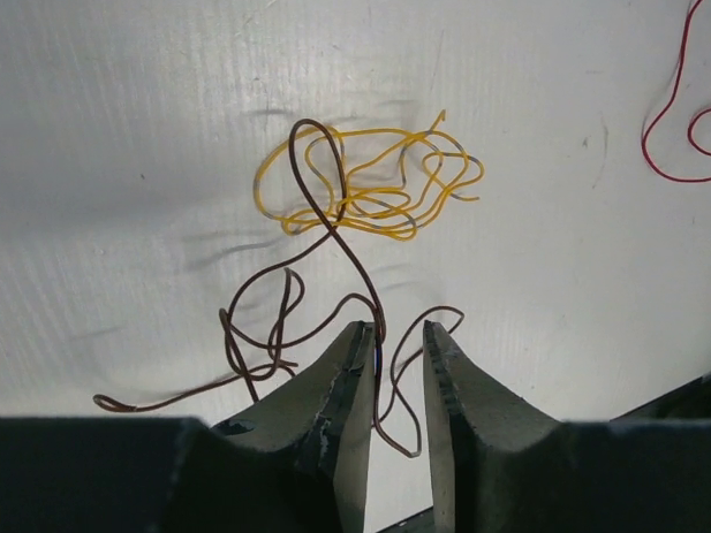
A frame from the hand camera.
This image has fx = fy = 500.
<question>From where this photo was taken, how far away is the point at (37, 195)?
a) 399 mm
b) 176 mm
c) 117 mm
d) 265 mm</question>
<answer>b</answer>
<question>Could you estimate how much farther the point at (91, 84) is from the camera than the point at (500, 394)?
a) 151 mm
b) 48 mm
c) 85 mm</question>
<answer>c</answer>
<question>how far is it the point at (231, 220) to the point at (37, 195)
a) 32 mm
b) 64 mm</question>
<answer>b</answer>
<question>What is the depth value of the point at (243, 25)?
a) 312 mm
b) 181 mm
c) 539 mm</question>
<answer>b</answer>
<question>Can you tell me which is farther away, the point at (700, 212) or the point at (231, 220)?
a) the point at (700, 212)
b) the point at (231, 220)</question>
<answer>a</answer>
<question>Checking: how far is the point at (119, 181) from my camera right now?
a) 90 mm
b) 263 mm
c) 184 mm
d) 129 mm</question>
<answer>c</answer>
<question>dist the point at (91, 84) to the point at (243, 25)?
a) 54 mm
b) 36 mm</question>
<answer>a</answer>
